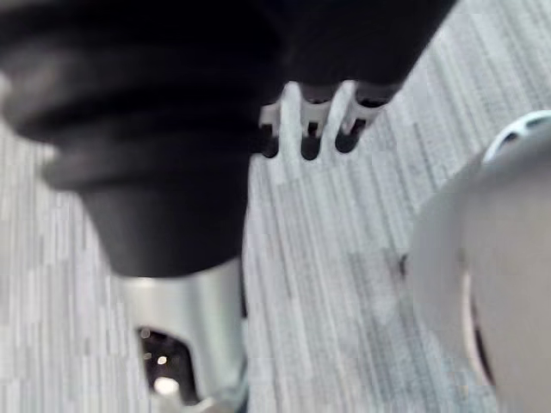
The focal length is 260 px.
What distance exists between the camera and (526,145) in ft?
0.412

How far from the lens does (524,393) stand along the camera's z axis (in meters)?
0.113

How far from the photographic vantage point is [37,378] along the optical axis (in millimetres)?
1088

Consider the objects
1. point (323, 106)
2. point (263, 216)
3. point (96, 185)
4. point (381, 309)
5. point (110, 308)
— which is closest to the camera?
point (96, 185)

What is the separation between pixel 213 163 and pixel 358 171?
0.640m

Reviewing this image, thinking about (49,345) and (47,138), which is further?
(49,345)

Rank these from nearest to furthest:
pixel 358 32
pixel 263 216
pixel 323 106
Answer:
1. pixel 358 32
2. pixel 323 106
3. pixel 263 216

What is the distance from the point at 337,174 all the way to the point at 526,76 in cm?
42.8

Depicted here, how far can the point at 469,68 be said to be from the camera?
0.572 m

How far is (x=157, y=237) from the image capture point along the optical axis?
71mm

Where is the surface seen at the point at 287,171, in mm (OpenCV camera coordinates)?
(55, -128, 739)

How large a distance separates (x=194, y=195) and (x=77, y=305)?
1291mm

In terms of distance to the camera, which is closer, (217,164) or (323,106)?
(217,164)

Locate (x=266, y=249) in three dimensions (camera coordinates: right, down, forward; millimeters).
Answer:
(-6, 92, 730)

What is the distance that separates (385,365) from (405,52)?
24.81 inches

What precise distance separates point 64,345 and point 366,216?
1262 millimetres

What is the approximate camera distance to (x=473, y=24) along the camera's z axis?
58.2cm

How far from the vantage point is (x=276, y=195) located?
29.19 inches

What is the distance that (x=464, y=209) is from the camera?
0.157m

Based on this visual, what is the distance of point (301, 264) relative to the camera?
2.215 ft

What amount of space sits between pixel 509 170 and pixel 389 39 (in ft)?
0.316

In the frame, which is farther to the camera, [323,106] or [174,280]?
[323,106]

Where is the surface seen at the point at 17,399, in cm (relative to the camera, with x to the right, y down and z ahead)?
(-113.7, 83.1, 112.7)
